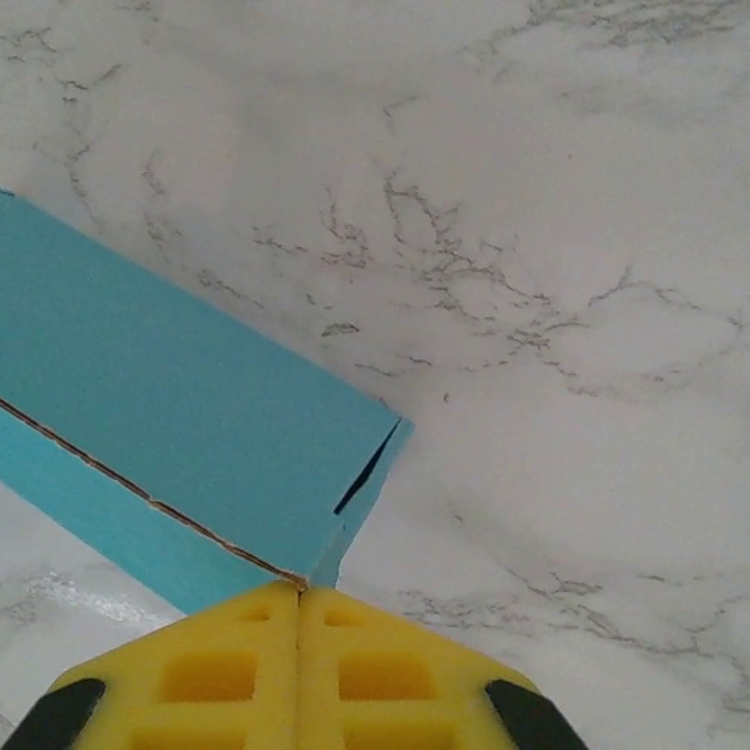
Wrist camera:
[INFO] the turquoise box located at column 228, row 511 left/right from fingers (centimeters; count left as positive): 1.3
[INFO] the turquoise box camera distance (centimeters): 11.2
